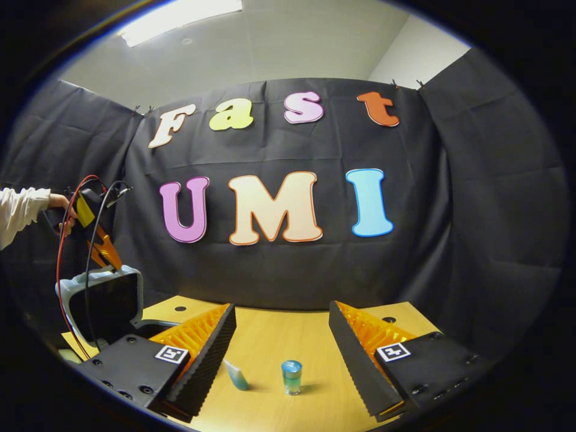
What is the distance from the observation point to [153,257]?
0.83 meters

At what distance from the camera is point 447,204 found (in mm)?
692

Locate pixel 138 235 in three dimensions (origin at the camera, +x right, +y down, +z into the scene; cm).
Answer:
(-84.8, 11.8, 84.9)

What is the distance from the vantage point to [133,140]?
978mm

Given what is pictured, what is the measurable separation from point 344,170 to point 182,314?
3.336 feet

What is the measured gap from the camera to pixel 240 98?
0.94 metres

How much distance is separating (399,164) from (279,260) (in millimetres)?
725

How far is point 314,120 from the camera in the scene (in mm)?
864

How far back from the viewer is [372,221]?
735 mm

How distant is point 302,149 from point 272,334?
87.6 centimetres

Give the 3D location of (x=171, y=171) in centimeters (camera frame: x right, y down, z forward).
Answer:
(-61.4, -27.5, 86.9)

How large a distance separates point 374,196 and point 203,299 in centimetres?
96.6

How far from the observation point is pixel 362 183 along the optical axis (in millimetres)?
767

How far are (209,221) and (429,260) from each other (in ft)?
3.38

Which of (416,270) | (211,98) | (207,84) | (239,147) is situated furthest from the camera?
(207,84)

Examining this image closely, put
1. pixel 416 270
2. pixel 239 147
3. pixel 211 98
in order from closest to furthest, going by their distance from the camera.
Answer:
pixel 416 270 → pixel 239 147 → pixel 211 98

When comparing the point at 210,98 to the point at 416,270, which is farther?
the point at 210,98

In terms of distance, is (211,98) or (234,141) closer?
(234,141)

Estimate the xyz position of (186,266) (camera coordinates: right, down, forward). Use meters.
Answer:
(-0.480, 0.271, 0.800)

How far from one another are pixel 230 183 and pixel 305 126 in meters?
0.48

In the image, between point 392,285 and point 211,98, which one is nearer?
point 392,285

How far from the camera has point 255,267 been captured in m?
0.77

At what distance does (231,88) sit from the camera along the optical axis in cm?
97.4
